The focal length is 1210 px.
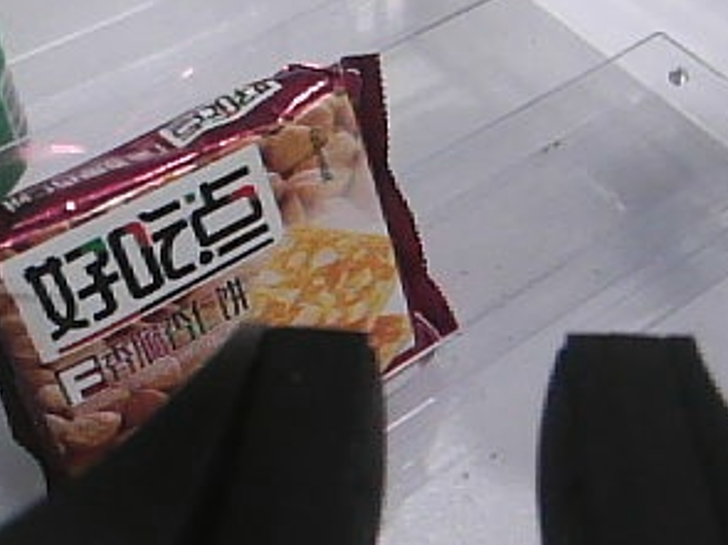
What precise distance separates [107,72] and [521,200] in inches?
8.22

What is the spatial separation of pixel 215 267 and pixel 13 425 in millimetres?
74

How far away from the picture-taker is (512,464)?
43.3 cm

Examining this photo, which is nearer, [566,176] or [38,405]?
[38,405]

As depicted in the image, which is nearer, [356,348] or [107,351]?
[356,348]

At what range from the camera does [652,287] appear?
0.478 m

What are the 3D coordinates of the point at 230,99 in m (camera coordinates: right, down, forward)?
(-0.042, -0.054, 0.380)

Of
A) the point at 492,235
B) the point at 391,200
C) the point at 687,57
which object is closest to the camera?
the point at 391,200

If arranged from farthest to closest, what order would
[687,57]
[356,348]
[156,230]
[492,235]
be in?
[687,57]
[492,235]
[156,230]
[356,348]

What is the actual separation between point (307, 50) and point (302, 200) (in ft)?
0.680

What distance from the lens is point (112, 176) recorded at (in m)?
0.357

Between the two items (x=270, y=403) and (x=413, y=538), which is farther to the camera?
(x=413, y=538)

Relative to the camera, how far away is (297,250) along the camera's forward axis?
15.25 inches

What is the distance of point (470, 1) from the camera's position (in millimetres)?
440

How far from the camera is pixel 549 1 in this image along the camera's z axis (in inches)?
23.53

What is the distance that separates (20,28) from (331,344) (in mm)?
527

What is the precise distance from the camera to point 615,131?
53.5cm

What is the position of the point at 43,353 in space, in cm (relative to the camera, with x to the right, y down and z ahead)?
(-9.0, 2.2, 35.7)

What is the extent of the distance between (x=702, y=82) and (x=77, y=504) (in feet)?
1.666

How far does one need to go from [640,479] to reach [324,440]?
0.082 feet

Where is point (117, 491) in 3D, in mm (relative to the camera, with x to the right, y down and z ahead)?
(-17, 15, 89)

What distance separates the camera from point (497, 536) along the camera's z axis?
16.43 inches

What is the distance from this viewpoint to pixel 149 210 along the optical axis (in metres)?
0.355
